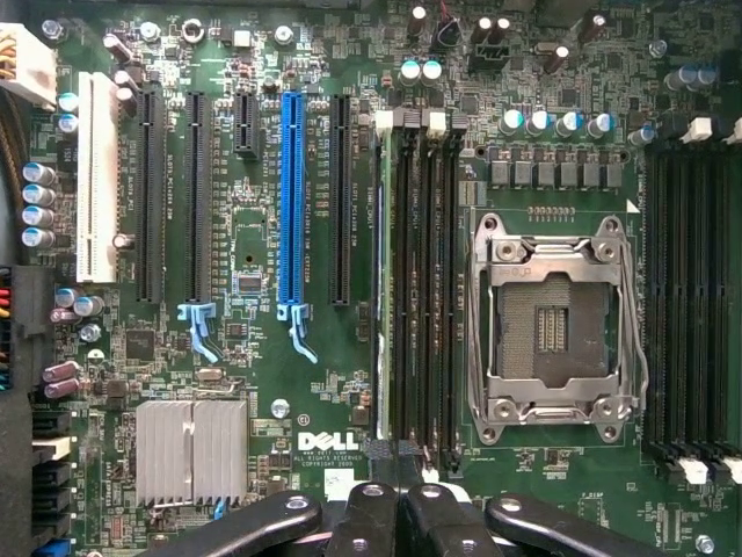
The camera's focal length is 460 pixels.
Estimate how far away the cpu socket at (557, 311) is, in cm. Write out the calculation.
Actual size ~ 8.4 cm
Edges: (557, 237), (557, 424)
Apparent size = 424 - 237 = 187 px
Depth = focal length * actual size / apparent size = 460 * 8.4 / 187 = 20.7 cm
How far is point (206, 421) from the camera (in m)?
0.19
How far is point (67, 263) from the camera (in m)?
0.20
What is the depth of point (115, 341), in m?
0.20
